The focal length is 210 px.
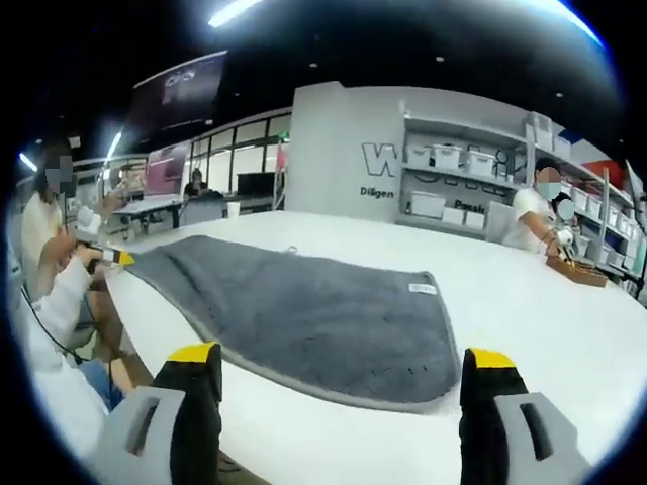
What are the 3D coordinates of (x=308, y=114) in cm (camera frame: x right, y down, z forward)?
(-38.9, -205.5, 272.1)

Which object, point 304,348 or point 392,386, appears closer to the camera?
point 392,386

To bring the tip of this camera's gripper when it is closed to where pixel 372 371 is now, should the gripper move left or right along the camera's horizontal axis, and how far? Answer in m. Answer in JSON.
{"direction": "right", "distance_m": 0.025}

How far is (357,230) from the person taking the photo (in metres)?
0.917

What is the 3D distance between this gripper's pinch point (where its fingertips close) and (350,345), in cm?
10.8

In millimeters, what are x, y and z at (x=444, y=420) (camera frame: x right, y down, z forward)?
(97, 149, 125)

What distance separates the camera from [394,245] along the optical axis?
729mm

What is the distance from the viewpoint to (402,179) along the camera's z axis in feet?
8.594

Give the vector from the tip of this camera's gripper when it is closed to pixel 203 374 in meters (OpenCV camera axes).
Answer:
(-0.068, -0.003, -0.059)

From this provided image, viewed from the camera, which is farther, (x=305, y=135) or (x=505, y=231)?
(x=305, y=135)

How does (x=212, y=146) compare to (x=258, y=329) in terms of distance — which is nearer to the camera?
(x=258, y=329)

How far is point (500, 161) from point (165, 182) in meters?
3.368

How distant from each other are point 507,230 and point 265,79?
360.8cm

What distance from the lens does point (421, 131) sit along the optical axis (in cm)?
229.1

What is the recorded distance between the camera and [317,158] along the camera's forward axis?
287.7 cm

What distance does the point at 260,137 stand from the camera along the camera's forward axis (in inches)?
152.49

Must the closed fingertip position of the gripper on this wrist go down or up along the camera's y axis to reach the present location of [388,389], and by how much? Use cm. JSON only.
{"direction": "down", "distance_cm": 7.0}

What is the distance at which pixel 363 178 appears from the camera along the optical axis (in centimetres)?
281.7

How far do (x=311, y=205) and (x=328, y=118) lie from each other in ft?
4.394

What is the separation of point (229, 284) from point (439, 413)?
1.157 feet

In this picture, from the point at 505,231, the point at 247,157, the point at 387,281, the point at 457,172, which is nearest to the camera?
the point at 387,281

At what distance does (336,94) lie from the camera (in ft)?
8.255

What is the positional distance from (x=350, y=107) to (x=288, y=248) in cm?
291.8

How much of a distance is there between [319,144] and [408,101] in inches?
57.06

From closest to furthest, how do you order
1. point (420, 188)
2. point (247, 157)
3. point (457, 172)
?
1. point (457, 172)
2. point (420, 188)
3. point (247, 157)

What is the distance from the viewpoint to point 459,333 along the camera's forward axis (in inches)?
9.91

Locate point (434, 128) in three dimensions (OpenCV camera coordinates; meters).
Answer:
(1.175, -1.456, 2.034)
